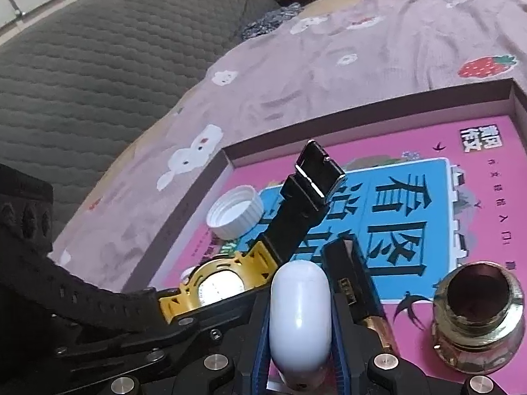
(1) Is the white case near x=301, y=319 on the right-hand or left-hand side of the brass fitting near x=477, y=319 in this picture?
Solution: left
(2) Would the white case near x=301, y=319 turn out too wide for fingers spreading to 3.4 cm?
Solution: no
